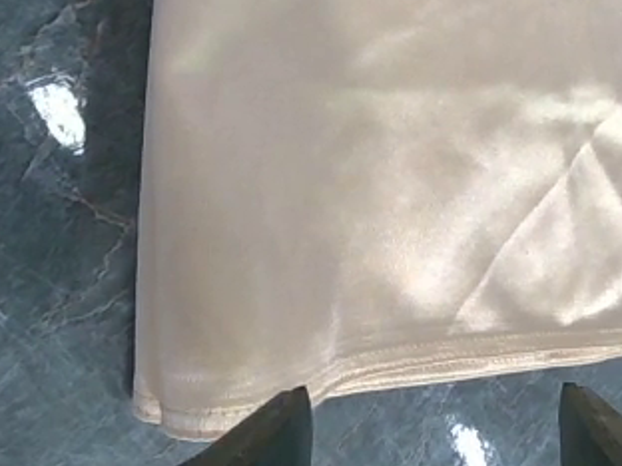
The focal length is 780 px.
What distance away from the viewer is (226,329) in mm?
200

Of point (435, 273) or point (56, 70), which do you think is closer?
point (56, 70)

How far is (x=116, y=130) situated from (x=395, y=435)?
0.434 feet

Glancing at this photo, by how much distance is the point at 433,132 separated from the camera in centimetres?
22.4

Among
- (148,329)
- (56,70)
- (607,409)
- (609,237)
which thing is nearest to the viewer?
(607,409)

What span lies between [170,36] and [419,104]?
0.072 m

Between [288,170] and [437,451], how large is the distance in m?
0.121

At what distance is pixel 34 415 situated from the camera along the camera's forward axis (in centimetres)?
18.6

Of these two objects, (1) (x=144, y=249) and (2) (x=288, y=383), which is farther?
(2) (x=288, y=383)

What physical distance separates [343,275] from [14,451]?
91mm

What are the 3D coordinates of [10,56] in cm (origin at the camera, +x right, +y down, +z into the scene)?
(-5.7, -3.4, 16.7)

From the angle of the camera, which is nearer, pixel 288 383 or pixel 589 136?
pixel 288 383

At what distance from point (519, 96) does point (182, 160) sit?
0.109 m

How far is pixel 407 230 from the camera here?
0.746 ft

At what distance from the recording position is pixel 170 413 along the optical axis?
0.198 metres

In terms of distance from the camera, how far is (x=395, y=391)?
0.247 meters

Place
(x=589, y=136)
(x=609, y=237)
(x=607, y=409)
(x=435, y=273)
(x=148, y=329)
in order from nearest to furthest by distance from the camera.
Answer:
(x=607, y=409) < (x=148, y=329) < (x=435, y=273) < (x=589, y=136) < (x=609, y=237)

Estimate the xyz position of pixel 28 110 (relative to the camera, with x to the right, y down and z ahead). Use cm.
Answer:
(-5.6, -2.4, 17.1)

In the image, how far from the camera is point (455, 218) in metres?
0.237

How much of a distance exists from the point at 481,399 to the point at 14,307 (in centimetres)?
16.0

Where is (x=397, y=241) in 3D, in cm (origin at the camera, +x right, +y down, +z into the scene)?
(2.5, 0.3, 22.6)

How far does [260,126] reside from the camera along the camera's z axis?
195mm

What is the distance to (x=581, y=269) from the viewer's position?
0.277 metres
